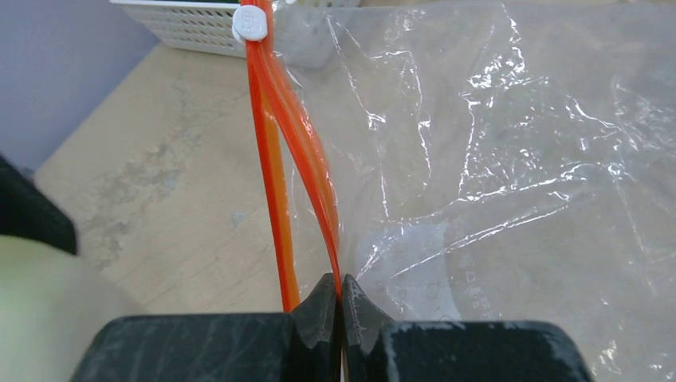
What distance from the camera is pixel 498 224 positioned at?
0.763 ft

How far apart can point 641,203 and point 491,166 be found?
0.089m

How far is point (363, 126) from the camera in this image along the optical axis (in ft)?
1.001

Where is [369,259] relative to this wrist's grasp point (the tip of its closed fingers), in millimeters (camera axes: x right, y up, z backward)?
(21, -10, -102)

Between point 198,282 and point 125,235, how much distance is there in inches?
4.81

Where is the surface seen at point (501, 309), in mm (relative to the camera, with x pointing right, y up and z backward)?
(97, -71, -212)

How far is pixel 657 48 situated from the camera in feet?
0.784

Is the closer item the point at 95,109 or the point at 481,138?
the point at 481,138

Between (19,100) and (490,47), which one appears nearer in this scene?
(490,47)

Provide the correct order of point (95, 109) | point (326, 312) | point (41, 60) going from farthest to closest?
point (95, 109) → point (41, 60) → point (326, 312)

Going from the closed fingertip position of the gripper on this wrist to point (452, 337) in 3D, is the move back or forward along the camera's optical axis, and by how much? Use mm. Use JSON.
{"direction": "back", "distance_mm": 113}

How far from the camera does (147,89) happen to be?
46.0 centimetres

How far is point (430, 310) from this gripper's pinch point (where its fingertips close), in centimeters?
10.7

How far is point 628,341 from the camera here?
185mm

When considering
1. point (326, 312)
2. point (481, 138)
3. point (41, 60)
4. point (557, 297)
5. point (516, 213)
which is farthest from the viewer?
point (41, 60)

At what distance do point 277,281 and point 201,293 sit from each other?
0.077 metres

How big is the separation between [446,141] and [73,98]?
0.523m

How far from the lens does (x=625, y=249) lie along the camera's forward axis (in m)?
0.201

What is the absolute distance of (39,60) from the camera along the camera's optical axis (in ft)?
1.447

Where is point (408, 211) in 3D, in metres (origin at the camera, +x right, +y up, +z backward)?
(0.048, -0.012, -0.260)

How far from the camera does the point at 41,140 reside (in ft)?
1.612

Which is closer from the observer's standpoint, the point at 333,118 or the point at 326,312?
the point at 326,312

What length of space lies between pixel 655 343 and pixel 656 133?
0.423 feet

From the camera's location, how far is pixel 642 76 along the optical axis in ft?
0.771

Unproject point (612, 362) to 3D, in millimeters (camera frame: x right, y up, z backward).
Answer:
(144, -90, -184)

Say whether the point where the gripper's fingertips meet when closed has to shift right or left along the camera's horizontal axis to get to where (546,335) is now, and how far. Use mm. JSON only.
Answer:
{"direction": "right", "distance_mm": 22}

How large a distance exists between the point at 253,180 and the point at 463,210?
19.2 cm
